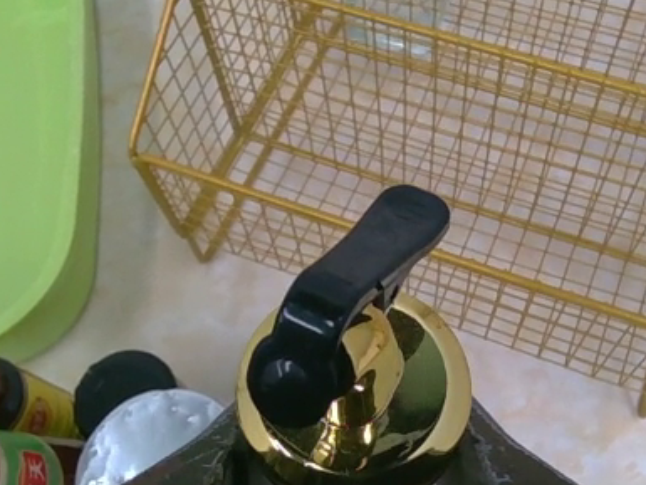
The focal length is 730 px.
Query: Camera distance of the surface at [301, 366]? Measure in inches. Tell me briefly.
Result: From the lens, the surface at [301, 366] is about 3.5 in away.
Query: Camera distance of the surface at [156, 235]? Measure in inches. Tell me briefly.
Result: From the lens, the surface at [156, 235] is about 17.2 in away.
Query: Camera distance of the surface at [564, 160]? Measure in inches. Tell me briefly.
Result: From the lens, the surface at [564, 160] is about 16.8 in away.
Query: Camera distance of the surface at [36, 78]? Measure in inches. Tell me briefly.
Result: From the lens, the surface at [36, 78] is about 19.6 in away.
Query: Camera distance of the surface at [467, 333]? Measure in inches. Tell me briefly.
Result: From the lens, the surface at [467, 333] is about 15.3 in away.
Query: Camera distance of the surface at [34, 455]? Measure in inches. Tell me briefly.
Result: From the lens, the surface at [34, 455] is about 9.4 in away.
